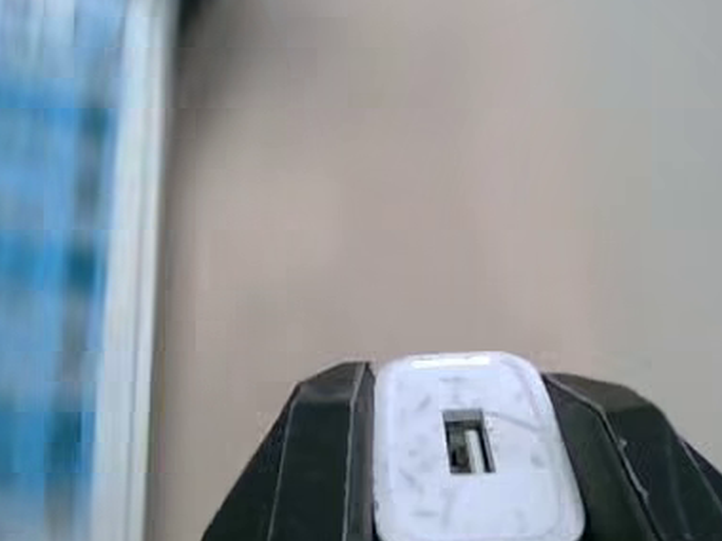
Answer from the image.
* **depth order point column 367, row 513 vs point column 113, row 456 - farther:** point column 113, row 456
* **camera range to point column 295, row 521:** 6 centimetres
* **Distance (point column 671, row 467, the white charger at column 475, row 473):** 2 centimetres
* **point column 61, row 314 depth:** 19 centimetres
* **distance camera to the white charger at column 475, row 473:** 8 centimetres
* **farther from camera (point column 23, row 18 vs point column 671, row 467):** point column 23, row 18
